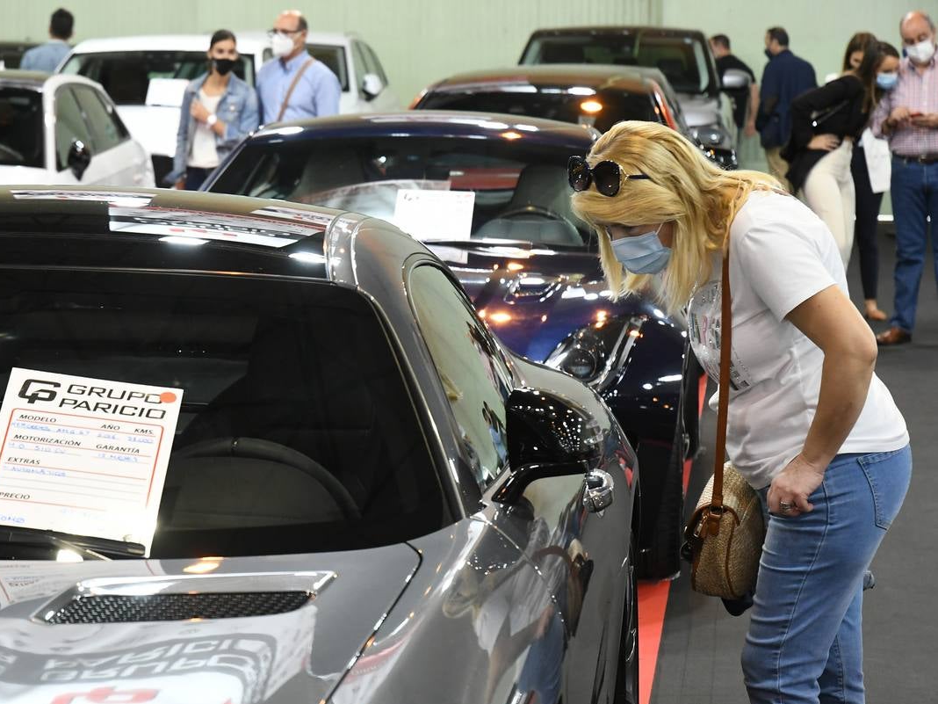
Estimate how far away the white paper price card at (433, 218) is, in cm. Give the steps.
Edge pixels: (393, 212), (473, 216)
Physical size ≈ 29.9 cm
Apparent size = √((473 - 393)² + (216 - 212)²) = 80 px
Focal length ≈ 1560 px
Distance = focal length · physical size / apparent size = 1560 · 29.9 / 80 = 583.0 cm
